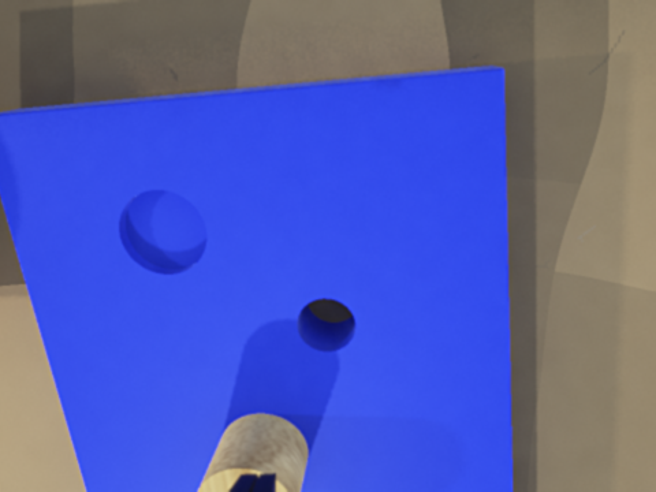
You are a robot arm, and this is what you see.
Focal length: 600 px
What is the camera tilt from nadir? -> 20°
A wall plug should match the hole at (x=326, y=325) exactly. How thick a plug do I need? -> 2 cm
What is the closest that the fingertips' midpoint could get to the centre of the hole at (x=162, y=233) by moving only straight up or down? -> 5 cm
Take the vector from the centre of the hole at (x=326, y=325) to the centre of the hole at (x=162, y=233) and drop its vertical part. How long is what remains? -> 5 cm
